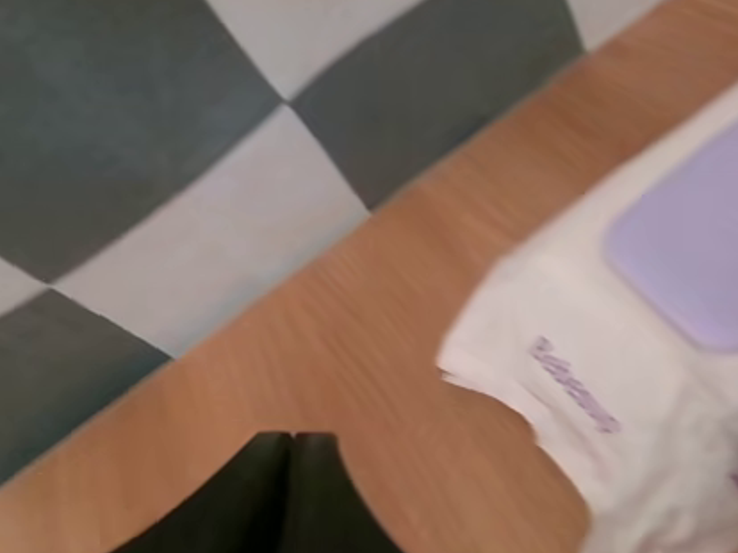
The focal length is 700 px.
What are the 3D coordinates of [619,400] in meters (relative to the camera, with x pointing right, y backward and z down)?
(0.083, -0.229, 0.041)

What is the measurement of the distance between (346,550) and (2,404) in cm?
39.4

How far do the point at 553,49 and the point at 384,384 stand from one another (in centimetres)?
21.1

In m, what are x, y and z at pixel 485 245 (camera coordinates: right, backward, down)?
(0.062, -0.368, -0.016)

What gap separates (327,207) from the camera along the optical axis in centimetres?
40.1

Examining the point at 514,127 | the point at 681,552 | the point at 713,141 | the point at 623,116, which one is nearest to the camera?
the point at 681,552

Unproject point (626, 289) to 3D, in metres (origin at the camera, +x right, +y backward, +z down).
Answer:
(0.088, -0.236, 0.005)

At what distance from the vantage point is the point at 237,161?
362mm

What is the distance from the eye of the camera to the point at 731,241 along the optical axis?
22.0 centimetres

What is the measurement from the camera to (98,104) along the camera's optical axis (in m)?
0.313

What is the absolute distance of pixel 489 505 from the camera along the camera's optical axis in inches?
11.67

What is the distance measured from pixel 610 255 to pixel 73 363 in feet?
1.017

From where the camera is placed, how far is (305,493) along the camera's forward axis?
0.097m

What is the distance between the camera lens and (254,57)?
332 mm

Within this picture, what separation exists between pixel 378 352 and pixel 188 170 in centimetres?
13.6

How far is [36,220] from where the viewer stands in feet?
1.104

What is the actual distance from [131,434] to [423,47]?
282 mm

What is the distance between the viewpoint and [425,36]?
361 mm

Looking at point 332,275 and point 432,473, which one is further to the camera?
point 332,275

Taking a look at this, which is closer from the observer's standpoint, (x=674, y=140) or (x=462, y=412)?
(x=674, y=140)

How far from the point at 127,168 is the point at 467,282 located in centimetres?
18.0

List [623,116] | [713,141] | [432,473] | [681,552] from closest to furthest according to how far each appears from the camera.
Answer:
1. [681,552]
2. [713,141]
3. [432,473]
4. [623,116]

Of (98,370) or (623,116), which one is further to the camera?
(98,370)
